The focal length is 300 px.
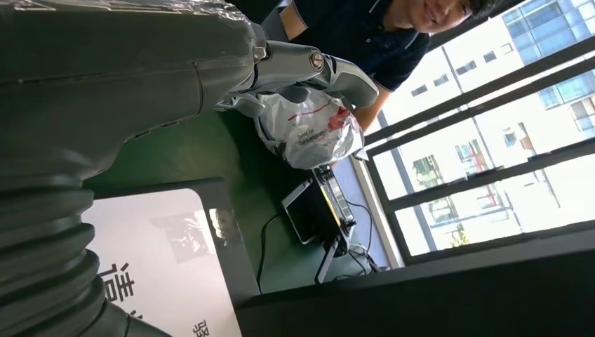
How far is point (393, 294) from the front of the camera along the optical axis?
234 millimetres

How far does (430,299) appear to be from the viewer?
22.0cm

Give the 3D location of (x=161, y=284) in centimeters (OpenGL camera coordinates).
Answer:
(-12.4, -10.2, -27.0)

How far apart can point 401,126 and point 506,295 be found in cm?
303.0

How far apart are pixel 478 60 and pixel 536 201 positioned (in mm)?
1274

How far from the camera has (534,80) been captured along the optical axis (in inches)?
92.90

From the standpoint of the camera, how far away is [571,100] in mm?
2268

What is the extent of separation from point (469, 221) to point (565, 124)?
1034 millimetres

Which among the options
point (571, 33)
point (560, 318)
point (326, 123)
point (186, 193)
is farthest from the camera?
point (571, 33)

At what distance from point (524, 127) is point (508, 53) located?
0.628 meters

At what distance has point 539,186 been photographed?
2.385m

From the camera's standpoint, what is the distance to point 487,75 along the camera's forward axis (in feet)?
8.417

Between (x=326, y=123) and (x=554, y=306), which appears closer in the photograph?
(x=554, y=306)

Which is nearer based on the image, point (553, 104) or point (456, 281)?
point (456, 281)

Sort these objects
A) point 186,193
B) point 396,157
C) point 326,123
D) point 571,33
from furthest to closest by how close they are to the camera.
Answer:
point 396,157
point 571,33
point 326,123
point 186,193

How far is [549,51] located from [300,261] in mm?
2877

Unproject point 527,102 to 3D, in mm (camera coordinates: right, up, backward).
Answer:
(1860, 557, -2422)

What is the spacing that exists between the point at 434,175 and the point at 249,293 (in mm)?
2858

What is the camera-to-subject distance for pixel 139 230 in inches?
10.70

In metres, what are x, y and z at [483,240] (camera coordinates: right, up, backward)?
(1.618, -0.601, -2.618)

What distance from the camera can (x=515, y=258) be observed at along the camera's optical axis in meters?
0.190

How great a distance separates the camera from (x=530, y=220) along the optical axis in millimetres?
2422
